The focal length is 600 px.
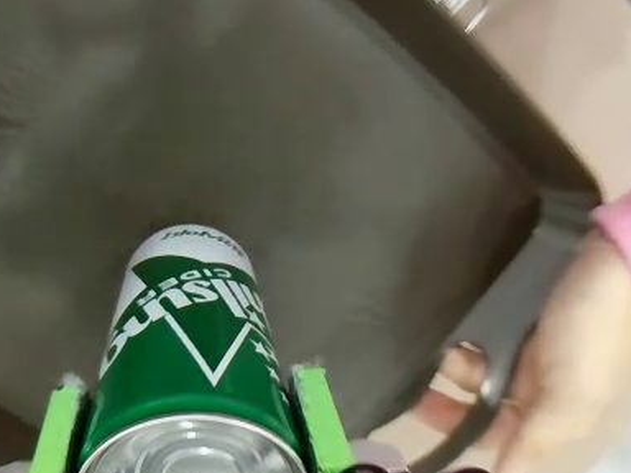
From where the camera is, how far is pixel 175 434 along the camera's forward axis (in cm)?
10.4

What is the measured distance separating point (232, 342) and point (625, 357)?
183mm

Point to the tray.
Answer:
(207, 87)

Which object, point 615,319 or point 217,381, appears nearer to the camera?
point 217,381

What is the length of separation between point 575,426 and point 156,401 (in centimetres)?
20.4

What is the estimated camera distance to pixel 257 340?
0.479 feet

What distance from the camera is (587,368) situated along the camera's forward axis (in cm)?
22.9

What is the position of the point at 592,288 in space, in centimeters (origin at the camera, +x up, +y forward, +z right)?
(-2.1, 23.0, 11.5)

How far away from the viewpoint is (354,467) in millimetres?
105

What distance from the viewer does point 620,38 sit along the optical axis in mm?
455

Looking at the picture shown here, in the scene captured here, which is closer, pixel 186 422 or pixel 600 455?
pixel 186 422

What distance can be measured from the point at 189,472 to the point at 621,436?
0.643 m

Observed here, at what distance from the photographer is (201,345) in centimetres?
12.9

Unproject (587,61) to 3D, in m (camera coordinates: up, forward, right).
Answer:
(0.146, 0.454, 0.232)

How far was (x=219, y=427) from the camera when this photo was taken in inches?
4.16

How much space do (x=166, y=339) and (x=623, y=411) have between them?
2.003 feet

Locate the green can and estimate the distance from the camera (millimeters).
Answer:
(194, 383), 114 millimeters

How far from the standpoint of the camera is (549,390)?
0.238m
